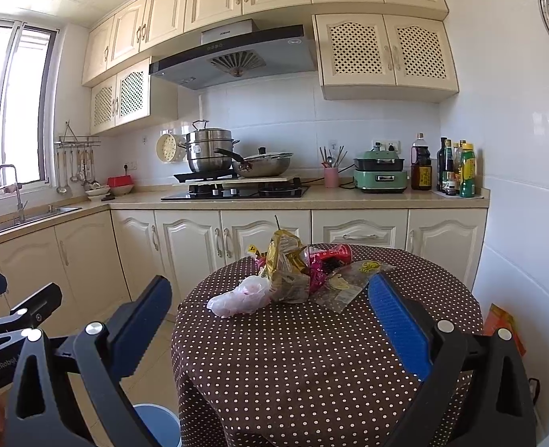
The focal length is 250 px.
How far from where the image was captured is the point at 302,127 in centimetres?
143.4

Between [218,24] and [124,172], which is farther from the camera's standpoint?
[124,172]

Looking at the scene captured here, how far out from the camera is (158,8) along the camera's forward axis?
3.314 ft

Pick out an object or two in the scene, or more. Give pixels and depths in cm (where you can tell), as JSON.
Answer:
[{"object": "brown polka-dot cloth", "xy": [309, 351], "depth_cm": 30.1}, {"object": "white tiled wall", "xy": [528, 240]}, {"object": "gold wrapper", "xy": [285, 264], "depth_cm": 41.9}, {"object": "red wrapper", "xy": [316, 275], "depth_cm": 45.8}, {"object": "white-pink plastic bag", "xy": [239, 298], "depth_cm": 36.8}, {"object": "clear yellow-printed bag", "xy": [348, 280]}]

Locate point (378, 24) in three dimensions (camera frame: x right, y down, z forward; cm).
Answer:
(55.4, -102.4, 88.0)

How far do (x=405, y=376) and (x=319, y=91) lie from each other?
59.46 inches

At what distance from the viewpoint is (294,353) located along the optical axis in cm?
30.2

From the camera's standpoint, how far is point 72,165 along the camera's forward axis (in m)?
1.397

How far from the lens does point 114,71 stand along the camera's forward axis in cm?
128.2

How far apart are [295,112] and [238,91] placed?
0.427 m

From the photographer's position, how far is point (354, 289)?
0.425 m

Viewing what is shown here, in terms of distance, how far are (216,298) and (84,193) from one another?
1.885 m

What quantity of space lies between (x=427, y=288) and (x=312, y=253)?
0.844 ft

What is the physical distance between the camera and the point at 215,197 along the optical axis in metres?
1.150

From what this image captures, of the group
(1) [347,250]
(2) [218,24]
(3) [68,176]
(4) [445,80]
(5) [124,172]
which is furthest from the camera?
(5) [124,172]

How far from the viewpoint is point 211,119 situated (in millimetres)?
1563

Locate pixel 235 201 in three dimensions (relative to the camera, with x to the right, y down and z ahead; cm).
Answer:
(-17.3, -9.7, 106.6)

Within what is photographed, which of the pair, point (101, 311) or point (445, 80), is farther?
point (101, 311)
